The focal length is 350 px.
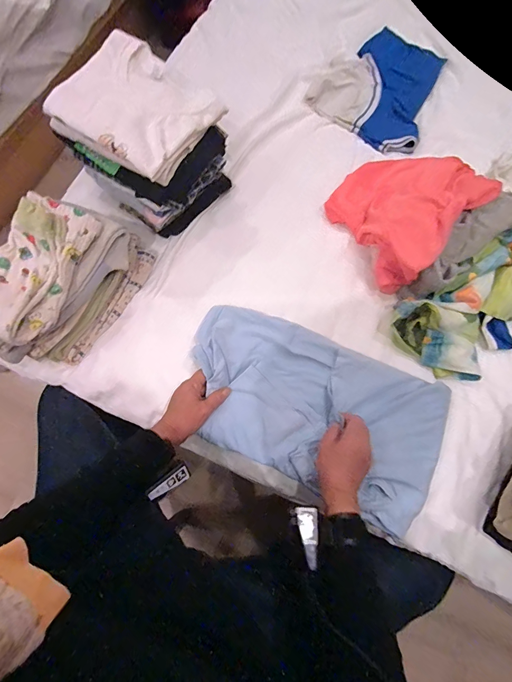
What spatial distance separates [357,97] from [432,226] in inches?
18.27

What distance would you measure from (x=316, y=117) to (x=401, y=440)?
0.733 m

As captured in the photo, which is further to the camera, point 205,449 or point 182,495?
point 182,495

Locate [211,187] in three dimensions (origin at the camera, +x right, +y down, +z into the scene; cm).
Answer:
(-9.3, -31.9, 71.8)

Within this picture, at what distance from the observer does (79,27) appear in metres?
1.313

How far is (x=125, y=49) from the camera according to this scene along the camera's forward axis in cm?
58.1

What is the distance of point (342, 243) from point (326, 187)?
0.485 feet

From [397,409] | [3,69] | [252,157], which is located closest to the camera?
[397,409]

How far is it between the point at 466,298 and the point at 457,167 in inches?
11.32

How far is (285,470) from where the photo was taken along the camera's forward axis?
522 mm

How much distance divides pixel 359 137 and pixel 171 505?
104.8 centimetres

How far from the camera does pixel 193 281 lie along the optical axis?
65.8cm

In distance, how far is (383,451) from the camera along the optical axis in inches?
20.75

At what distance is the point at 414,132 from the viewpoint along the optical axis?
794mm

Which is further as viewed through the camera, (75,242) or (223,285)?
(223,285)

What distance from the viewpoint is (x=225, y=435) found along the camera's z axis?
21.41 inches

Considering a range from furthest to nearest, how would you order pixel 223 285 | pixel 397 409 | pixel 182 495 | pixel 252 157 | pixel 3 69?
1. pixel 3 69
2. pixel 182 495
3. pixel 252 157
4. pixel 223 285
5. pixel 397 409

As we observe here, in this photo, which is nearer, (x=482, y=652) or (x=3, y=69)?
(x=482, y=652)

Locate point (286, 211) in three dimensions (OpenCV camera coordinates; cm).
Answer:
(6.4, -27.1, 72.2)

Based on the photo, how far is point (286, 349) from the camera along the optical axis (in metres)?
0.594

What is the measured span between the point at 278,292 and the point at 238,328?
0.399 feet

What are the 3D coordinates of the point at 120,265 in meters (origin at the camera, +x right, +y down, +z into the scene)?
(-0.246, -0.136, 0.627)

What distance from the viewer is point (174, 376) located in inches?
23.65
